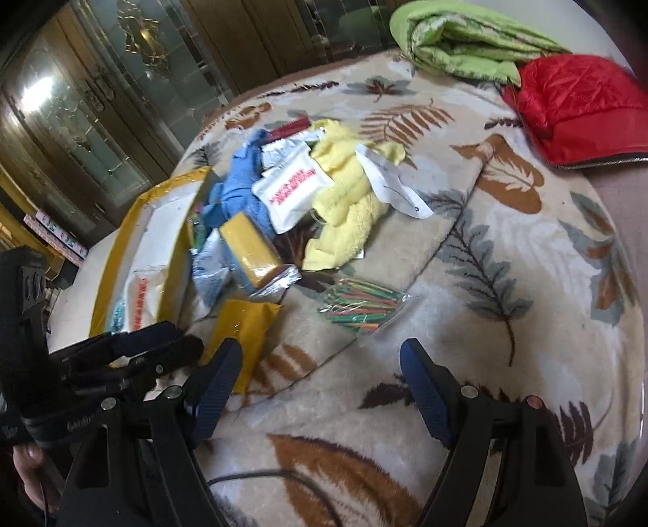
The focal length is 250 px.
spatial distance the surface at (x=244, y=84) to the leaf-patterned blanket at (x=506, y=263) - 117.6 cm.
